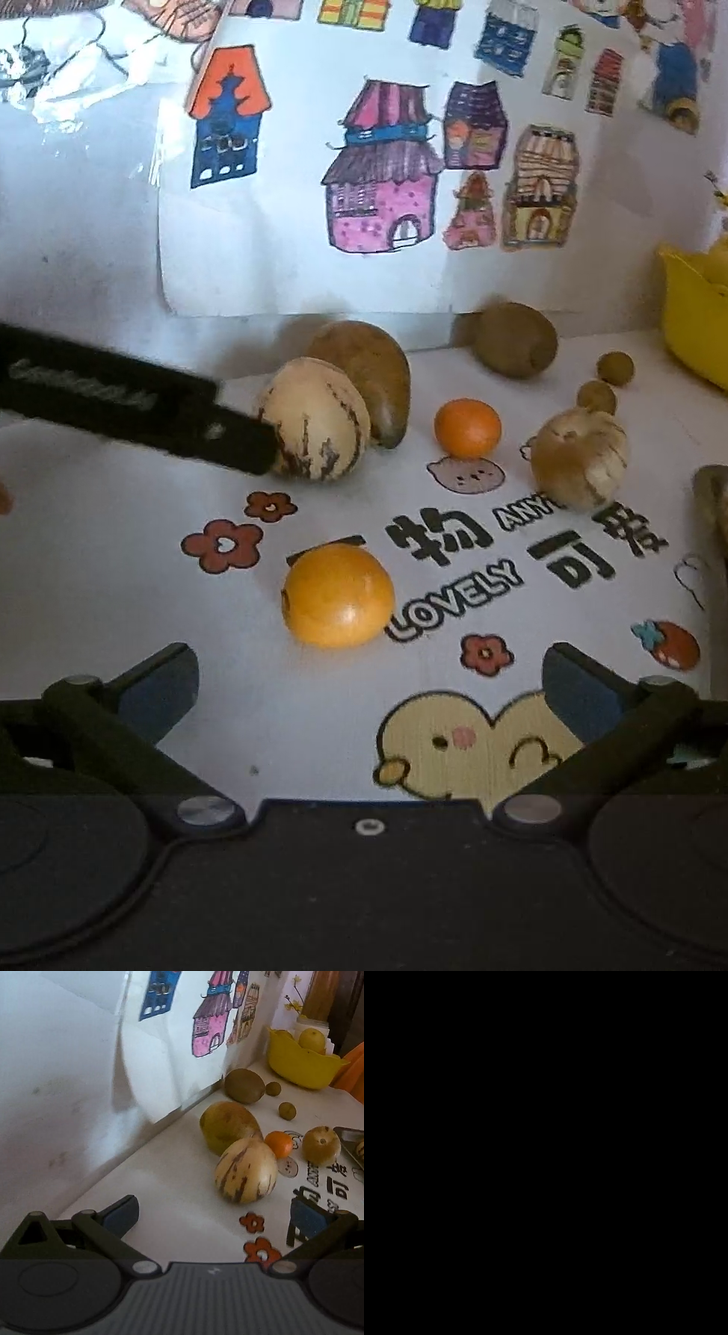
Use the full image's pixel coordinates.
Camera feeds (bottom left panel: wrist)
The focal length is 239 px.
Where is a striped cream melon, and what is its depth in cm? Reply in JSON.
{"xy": [245, 1171], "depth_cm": 17.2}
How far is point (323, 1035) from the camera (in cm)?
41.8
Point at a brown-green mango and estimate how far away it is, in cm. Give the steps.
Position in the image: (228, 1125)
Opposite edges: (202, 1134), (253, 1115)
Size in pixels = sqrt((253 - 202)**2 + (1134 - 1115)**2) = 54 px
Physical size ~ 5.1 cm
Distance from the camera = focal length * physical size / size in pixels = 239 * 5.1 / 54 = 22.6 cm
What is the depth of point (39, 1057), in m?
0.088
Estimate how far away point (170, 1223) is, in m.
0.161
